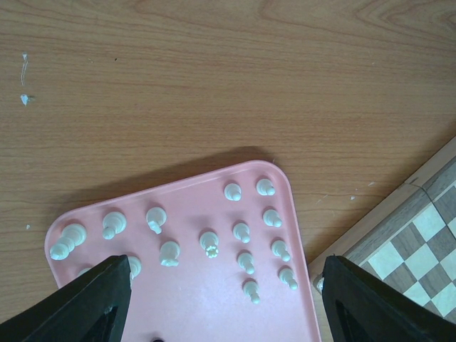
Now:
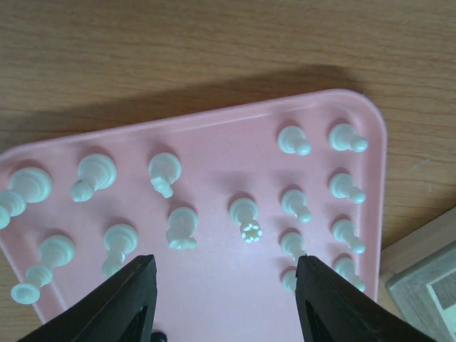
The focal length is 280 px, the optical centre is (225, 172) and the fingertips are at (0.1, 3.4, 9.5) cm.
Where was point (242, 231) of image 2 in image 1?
[206, 251]
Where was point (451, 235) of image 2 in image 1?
[350, 243]
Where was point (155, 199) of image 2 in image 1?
[151, 238]
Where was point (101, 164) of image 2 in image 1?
[117, 217]
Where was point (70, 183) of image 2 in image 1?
[98, 231]
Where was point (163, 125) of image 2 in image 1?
[153, 190]
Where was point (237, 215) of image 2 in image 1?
[204, 243]
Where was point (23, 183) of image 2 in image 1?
[70, 233]
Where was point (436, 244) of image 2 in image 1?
[342, 251]
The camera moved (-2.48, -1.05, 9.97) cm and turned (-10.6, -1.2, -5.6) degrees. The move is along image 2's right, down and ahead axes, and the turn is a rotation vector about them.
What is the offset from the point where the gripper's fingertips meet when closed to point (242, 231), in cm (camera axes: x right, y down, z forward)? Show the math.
In image 1: (206, 251)
Lens distortion: small
Without the rotation = (206, 251) rotated by (10.6, 1.2, 5.6) degrees = (208, 195)
Parallax in y = 195 - 231 = -36 px
Pixels from centre = 195 - 172 = 23 px
Depth = (focal length * move down - pixels from centre * move ahead) / parallax = (280 * (-1.05) - 23 * 9.97) / (-36) = (-294 - 229.31) / (-36) = -523.31 / (-36) = 14.5 cm
Right of the camera = (x - centre x) * depth / focal length = (242 - 225) * 14.5 / 280 = 0.9 cm
Down from the camera = (y - centre y) * depth / focal length = (231 - 172) * 14.5 / 280 = 3.1 cm
Offset = (right, down, depth) - fingertips = (0.9, 3.1, 14.5) - (0.1, 3.4, 9.5) = (0.8, -0.3, 5.0) cm
Between the fingers? no
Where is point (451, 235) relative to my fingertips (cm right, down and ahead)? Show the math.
In image 1: (350, 243)
Lens distortion: small
Without the rotation = (350, 243) rotated by (10.6, 1.2, 5.6) degrees = (348, 202)
Parallax in x = 348 - 451 = -103 px
Pixels from centre = 348 - 225 = 123 px
Depth = (focal length * move right - pixels from centre * move ahead) / parallax = (280 * (-2.48) - 123 * 9.97) / (-103) = (-694.4 - 1226.31) / (-103) = -1920.71 / (-103) = 18.6 cm
Right of the camera ≈ 15.3 cm
Down from the camera ≈ 4.3 cm
Offset = (right, down, depth) - fingertips = (15.3, 4.3, 18.6) - (0.1, 3.4, 9.5) = (15.2, 0.9, 9.1) cm
Between the fingers? no
